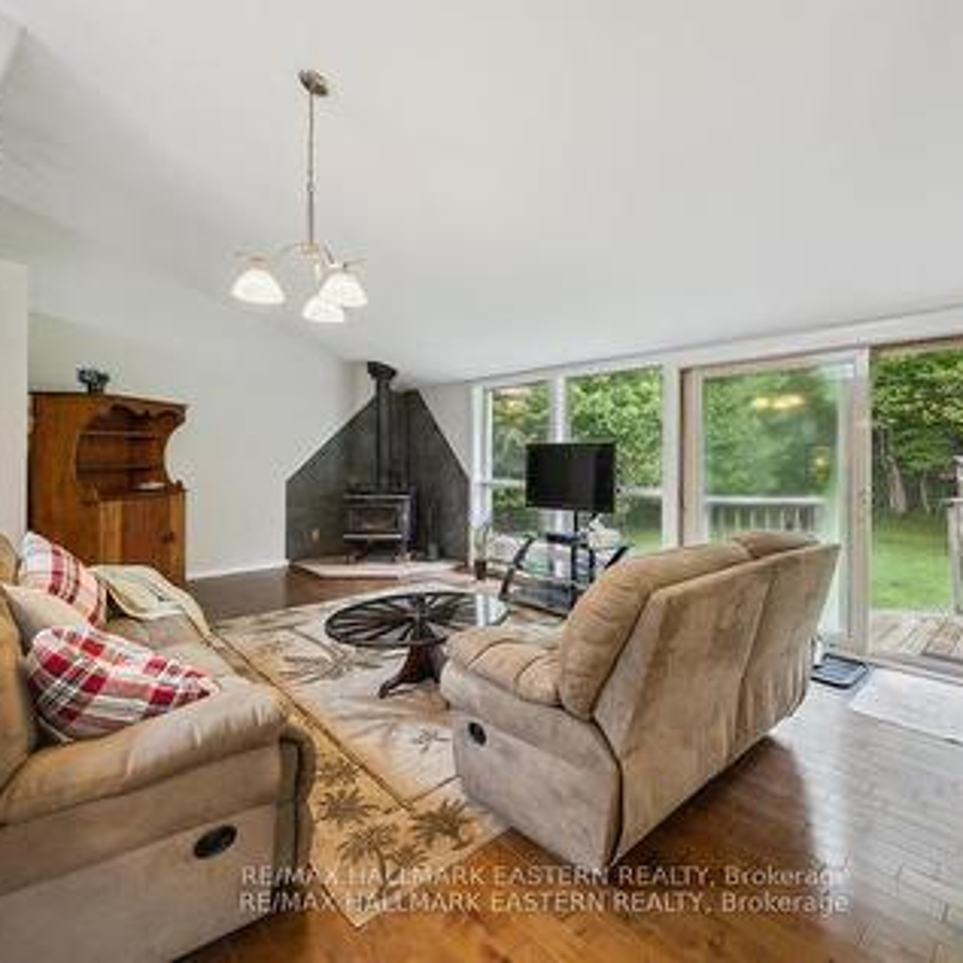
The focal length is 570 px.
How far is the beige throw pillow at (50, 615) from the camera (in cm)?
155.8
